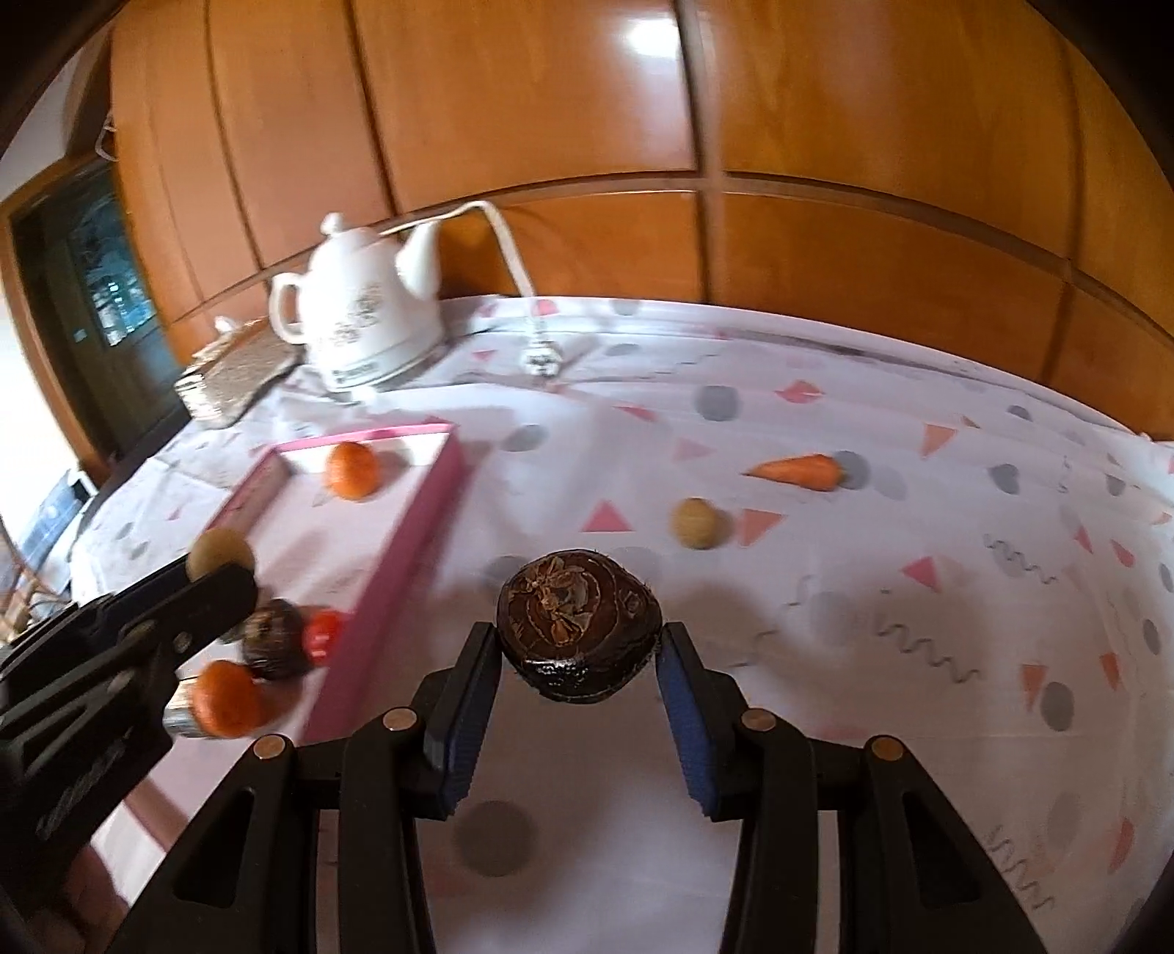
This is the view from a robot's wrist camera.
**Question:** In a nearest-first ordering of the white kettle and the dark wrinkly brown fruit @ (x=577, y=621) by distance from the camera, would placing the dark wrinkly brown fruit @ (x=577, y=621) first be correct or wrong?
(A) wrong
(B) correct
**Answer:** (B) correct

**Question:** If a grayscale depth render shows close things white and distant things black, which would be blacker, the white kettle or the red fruit @ (x=323, y=627)?
(A) the red fruit
(B) the white kettle
**Answer:** (B) the white kettle

**Question:** Rotate this picture by 180°. Which side is the dark wrinkly brown fruit @ (x=577, y=621) on relative to the white kettle, left or right?
(A) left
(B) right
**Answer:** (A) left

**Question:** To widen the gap between the orange carrot and the red fruit @ (x=323, y=627) by moving only the red fruit @ (x=323, y=627), should it be shoved right or left in the image?
(A) left
(B) right
**Answer:** (A) left

**Question:** To move the red fruit @ (x=323, y=627) to the centre of the picture, should it be slid right or left?
(A) left
(B) right
**Answer:** (B) right

**Question:** From the camera's view, the orange carrot is not on which side of the dark wrinkly brown fruit @ (x=577, y=621): left or right?
(A) right
(B) left
**Answer:** (B) left

